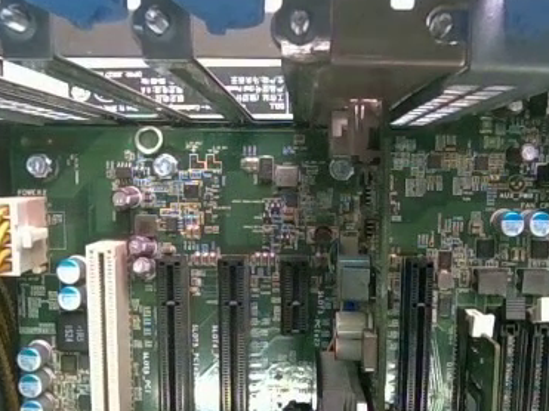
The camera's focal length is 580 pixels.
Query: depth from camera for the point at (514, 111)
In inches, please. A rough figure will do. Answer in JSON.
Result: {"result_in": 7}
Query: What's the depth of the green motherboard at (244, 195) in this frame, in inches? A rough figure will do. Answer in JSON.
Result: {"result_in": 8}
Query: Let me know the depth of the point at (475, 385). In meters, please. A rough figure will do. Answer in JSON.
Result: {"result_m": 0.18}
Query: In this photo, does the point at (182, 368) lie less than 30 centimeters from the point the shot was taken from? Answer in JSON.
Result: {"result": true}
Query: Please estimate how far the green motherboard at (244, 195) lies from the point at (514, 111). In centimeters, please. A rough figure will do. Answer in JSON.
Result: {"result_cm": 9}
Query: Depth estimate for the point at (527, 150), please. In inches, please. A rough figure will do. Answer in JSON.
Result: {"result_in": 7}
